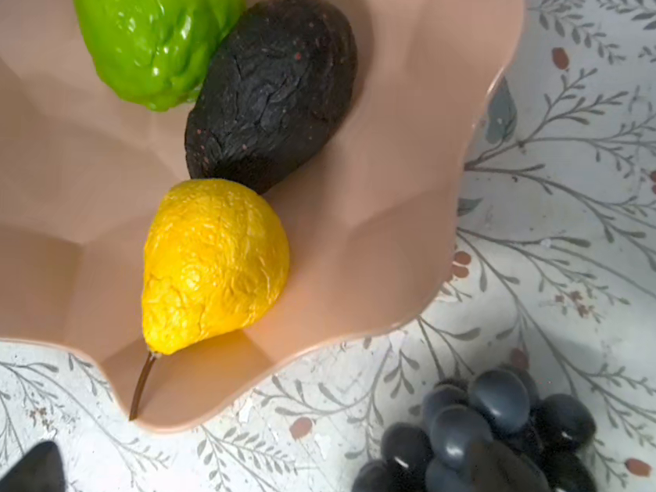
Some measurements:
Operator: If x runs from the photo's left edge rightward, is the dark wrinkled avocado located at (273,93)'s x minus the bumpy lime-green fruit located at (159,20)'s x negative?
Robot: No
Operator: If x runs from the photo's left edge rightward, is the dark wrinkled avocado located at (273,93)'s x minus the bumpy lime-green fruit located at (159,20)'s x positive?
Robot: Yes
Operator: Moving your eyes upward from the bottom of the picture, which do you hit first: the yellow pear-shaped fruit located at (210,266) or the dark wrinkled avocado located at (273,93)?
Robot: The yellow pear-shaped fruit
